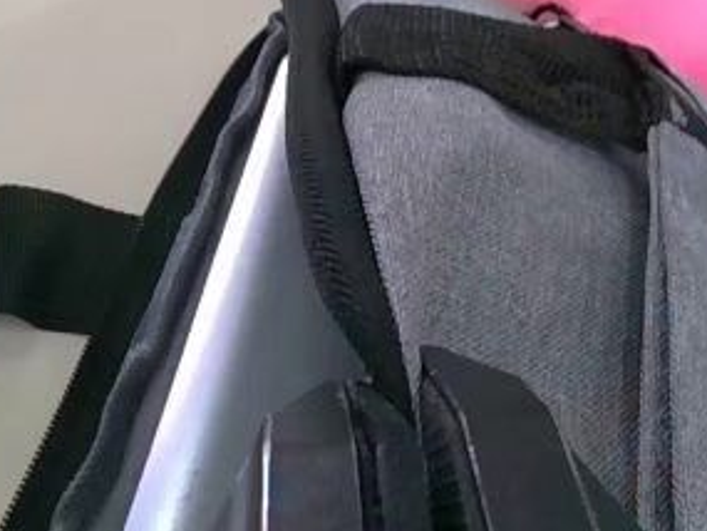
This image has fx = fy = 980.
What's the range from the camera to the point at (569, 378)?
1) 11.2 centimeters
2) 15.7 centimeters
1
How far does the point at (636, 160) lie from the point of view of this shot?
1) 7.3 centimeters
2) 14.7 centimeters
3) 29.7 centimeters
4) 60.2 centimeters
2
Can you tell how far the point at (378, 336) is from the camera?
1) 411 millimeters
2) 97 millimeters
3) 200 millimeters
2
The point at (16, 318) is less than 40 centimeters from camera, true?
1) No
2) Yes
2
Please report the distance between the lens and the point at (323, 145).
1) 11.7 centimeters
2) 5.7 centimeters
1
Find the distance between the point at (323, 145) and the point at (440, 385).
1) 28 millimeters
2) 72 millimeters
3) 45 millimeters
3
